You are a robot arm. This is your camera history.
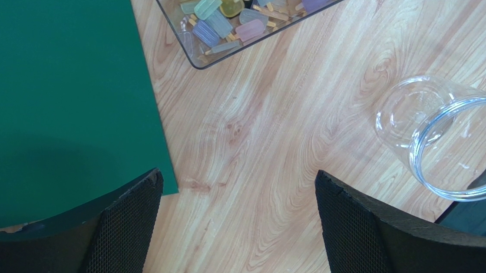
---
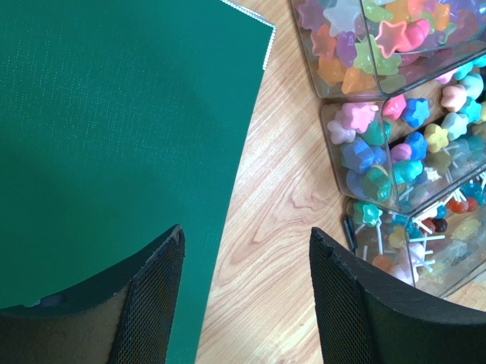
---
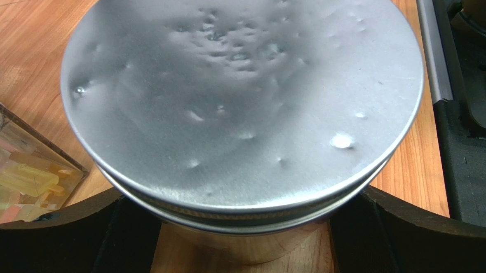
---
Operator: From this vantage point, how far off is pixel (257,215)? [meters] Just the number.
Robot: 0.048
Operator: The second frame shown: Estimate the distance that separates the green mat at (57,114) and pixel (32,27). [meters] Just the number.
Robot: 0.038
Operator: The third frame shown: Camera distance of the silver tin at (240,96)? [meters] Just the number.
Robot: 0.057
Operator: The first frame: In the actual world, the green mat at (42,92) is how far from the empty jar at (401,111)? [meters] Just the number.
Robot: 0.391
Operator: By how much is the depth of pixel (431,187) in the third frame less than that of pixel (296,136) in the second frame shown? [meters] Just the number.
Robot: 0.105
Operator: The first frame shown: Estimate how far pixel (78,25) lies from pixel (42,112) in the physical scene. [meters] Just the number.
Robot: 0.107
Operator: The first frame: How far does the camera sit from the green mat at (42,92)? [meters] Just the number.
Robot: 0.306
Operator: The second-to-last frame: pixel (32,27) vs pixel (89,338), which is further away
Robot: pixel (32,27)
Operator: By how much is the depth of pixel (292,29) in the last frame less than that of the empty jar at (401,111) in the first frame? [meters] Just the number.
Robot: 0.235
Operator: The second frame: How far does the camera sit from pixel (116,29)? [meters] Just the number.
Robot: 0.175
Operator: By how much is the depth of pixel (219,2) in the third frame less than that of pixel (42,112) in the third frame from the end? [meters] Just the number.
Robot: 0.240
